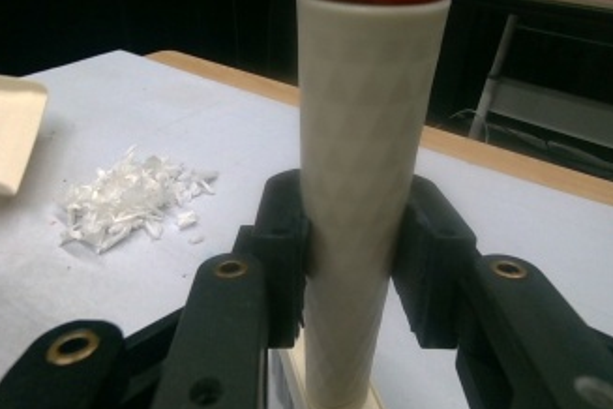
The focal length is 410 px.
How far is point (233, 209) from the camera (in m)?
0.36
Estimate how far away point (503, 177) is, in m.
0.42
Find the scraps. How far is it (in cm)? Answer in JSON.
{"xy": [128, 197], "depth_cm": 35.4}
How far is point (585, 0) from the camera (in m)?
0.95
